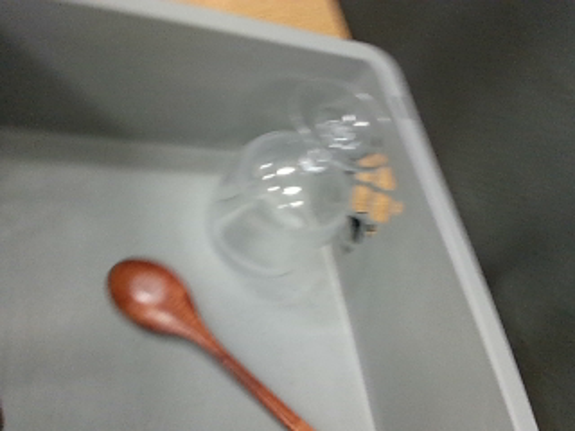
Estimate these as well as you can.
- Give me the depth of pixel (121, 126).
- about 39.1 centimetres
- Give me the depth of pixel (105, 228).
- about 36.5 centimetres
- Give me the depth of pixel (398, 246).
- about 37.1 centimetres
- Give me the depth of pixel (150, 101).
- about 37.8 centimetres
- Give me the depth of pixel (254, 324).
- about 37.7 centimetres
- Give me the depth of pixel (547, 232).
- about 44.8 centimetres
